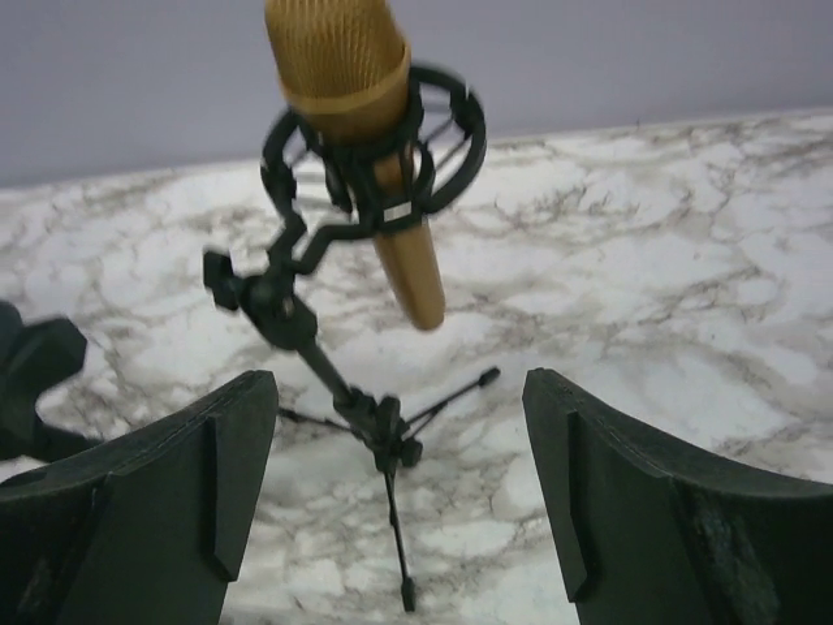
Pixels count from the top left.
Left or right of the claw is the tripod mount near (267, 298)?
left
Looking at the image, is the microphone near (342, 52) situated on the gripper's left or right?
left
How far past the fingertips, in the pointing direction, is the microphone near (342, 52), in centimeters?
9.1 centimetres
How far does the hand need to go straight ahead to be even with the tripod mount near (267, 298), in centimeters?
4.3 centimetres
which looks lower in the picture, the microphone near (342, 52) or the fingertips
the fingertips
